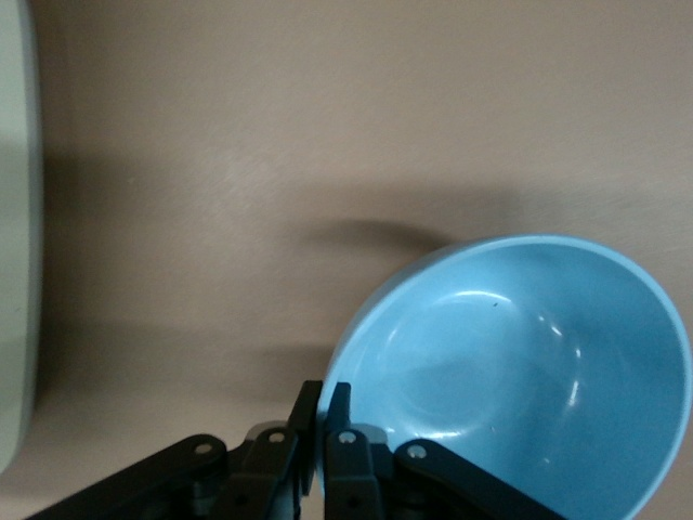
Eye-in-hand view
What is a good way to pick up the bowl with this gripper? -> Pinch its rim gently and lift slowly.
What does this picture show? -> It shows a black gripper at the rim of a light blue bowl over a beige surface.
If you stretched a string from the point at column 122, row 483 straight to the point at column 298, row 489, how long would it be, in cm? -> 4.5 centimeters
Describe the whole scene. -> A black gripper is at the bottom of the view, with its fingers at the rim of a shiny, empty light blue bowl. The surface behind is plain beige with soft shadows across it. Part of a pale, curved object shows along the left edge.
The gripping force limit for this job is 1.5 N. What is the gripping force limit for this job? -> The gripping force limit is 1.5 N.
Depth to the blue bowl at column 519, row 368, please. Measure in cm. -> 18.1 centimeters
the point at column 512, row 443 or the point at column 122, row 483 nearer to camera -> The point at column 122, row 483
